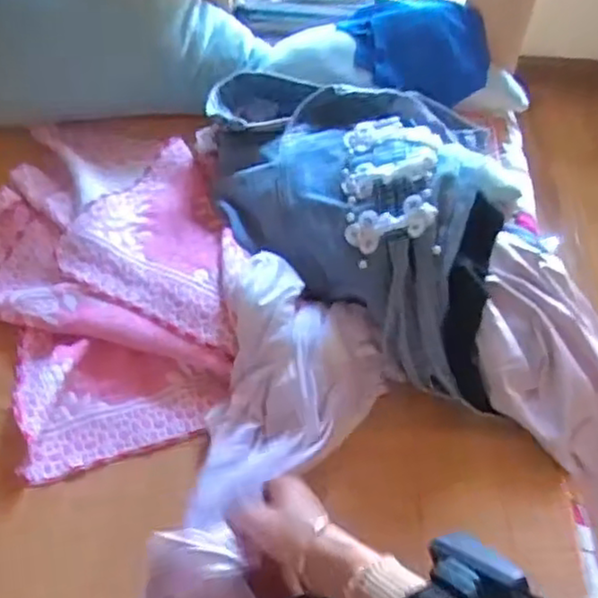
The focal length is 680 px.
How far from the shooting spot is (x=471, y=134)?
2.851ft

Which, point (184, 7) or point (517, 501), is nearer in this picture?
point (517, 501)

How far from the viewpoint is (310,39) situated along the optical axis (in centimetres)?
94.6

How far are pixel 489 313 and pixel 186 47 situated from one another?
1.797 ft

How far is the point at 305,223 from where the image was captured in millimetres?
710

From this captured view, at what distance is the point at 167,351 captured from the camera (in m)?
0.69

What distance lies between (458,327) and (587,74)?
1088 millimetres

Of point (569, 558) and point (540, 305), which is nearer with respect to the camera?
point (569, 558)

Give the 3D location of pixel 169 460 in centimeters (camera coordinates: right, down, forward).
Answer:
(-12.0, 15.0, 63.8)

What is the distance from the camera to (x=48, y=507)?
610mm

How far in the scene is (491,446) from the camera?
66.9 centimetres

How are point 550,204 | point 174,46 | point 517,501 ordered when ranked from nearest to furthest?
point 517,501 < point 174,46 < point 550,204

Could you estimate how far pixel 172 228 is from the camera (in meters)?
0.80

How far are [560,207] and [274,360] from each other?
41.94 inches

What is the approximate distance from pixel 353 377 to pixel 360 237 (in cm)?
13.8

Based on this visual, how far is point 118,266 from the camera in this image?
2.443 feet

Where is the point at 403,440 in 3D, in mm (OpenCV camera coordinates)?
(104, 143, 684)

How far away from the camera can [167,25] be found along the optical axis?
908 millimetres

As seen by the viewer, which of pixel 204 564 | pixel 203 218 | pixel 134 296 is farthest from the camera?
pixel 203 218

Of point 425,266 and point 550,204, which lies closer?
point 425,266

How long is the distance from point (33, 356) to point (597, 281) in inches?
43.17

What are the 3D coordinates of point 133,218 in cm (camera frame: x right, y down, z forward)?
(-19.5, -9.4, 80.9)

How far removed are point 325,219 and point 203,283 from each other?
5.74 inches
